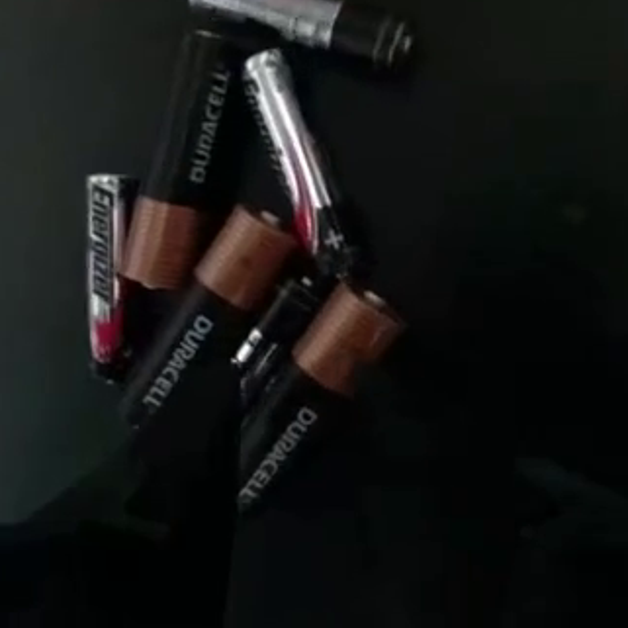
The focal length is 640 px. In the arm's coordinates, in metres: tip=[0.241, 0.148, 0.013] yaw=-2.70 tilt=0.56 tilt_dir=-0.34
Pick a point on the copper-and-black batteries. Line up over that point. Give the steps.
Copper-and-black batteries: pixel (280, 462)
Where the gripper would land: (311, 386)
Error right in the image ~ -0.007 m
Error up in the image ~ -0.014 m
Image right, in the arm's axes = (cos(yaw), sin(yaw)) = (cos(-2.70), sin(-2.70)) = (-0.904, -0.427)
Image up, in the arm's axes = (-sin(yaw), cos(yaw)) = (0.427, -0.904)
Move = error right * image right + error up * image up = -0.007 * (-0.904, -0.427) + (-0.014) * (0.427, -0.904) = (0.000, 0.016) m
New position = tip + move = (0.241, 0.148) + (0.000, 0.016) = (0.241, 0.164) m
Distance to move = sqrt(0.000**2 + 0.016**2) = 0.016 m
Already lined up (within 0.02 m)? 0.016 < 0.02, so yes
